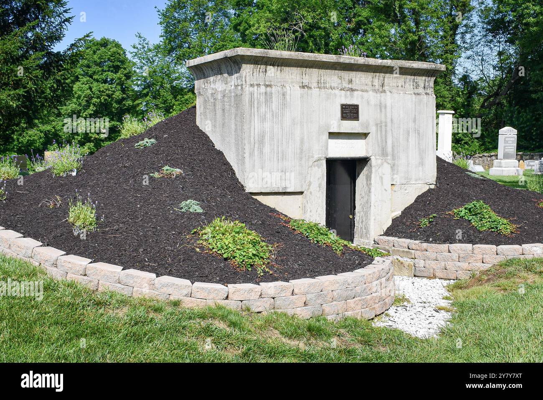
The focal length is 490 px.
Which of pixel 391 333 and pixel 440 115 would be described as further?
pixel 440 115

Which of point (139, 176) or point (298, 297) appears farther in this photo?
point (139, 176)

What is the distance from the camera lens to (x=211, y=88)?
385 inches

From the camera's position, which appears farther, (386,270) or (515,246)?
(515,246)

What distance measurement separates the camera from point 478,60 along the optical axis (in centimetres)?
3456

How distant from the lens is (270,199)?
8.99 metres

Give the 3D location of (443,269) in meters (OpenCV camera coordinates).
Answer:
(3.19, 1.29, 9.02)

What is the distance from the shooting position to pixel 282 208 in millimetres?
9102

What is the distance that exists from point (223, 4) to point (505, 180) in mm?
21597

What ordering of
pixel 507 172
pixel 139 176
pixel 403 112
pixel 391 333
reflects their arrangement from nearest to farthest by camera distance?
pixel 391 333 → pixel 139 176 → pixel 403 112 → pixel 507 172

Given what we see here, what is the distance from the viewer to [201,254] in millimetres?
6289

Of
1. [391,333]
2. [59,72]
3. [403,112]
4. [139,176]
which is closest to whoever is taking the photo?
[391,333]

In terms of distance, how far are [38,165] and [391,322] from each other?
839cm

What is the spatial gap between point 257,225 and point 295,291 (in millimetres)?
1809

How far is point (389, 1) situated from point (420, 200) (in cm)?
2247

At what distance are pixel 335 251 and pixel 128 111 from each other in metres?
28.4

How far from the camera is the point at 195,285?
5.52m

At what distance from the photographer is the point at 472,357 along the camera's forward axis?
4969 mm

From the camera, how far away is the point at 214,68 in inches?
375

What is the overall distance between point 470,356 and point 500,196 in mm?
7033

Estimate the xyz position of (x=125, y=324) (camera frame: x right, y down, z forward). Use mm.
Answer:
(-1415, 1209, 4707)

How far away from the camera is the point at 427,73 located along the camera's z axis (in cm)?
1082

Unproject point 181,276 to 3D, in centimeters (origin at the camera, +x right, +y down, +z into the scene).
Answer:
(-108, 91, 579)
